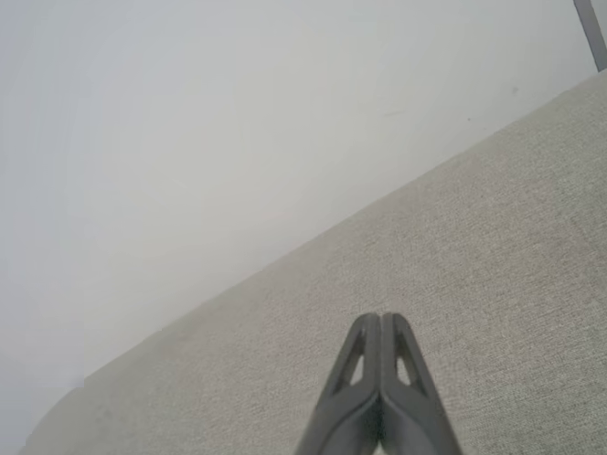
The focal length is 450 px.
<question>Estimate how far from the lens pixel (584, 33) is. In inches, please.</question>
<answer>~20.3 in</answer>
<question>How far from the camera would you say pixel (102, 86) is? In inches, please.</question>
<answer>~24.1 in</answer>
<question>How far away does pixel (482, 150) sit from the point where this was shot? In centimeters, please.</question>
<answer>~38.3 cm</answer>
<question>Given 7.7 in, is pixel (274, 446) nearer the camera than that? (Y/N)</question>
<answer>N</answer>
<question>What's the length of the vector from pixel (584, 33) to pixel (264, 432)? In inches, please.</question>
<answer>~22.6 in</answer>
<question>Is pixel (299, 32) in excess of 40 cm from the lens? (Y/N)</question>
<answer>Y</answer>
